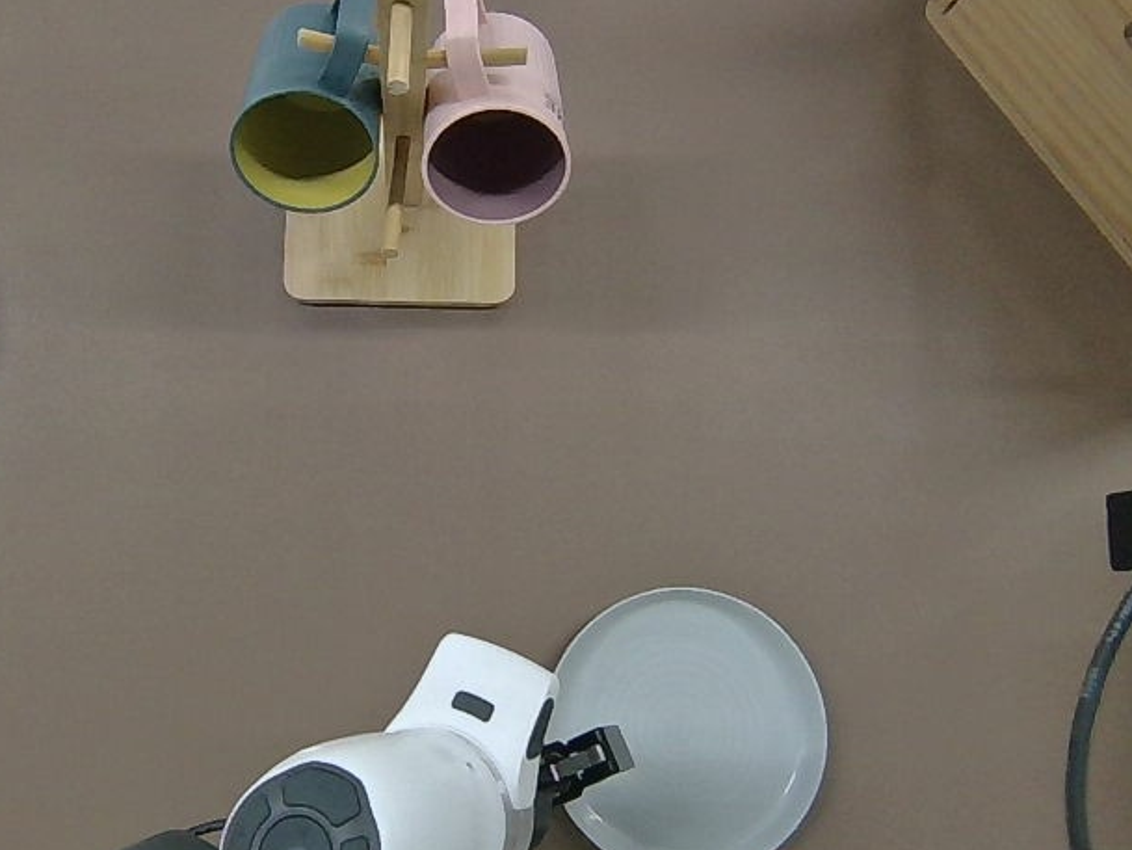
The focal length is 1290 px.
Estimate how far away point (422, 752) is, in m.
0.57
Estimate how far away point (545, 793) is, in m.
0.69
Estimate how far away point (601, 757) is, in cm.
71.7
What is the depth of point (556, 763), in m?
0.72
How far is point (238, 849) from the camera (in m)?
0.51
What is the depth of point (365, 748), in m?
0.55
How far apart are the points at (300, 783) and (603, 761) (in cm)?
25.0
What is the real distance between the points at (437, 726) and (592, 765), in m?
0.12
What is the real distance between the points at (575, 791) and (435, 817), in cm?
23.0
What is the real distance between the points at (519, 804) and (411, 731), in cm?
6.3
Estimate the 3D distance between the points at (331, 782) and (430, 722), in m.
0.13
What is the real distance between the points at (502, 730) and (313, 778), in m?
0.14
